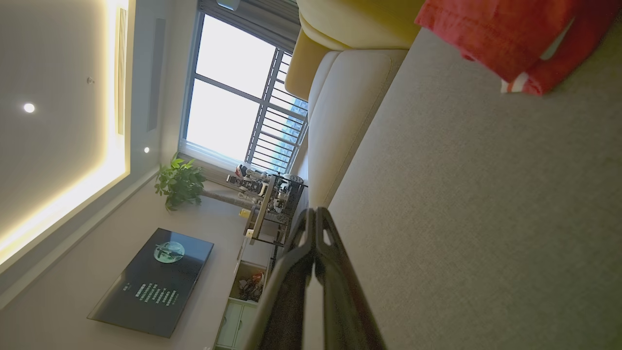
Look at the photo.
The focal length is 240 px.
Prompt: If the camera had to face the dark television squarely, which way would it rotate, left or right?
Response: left

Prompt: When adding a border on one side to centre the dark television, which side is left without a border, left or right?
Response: right

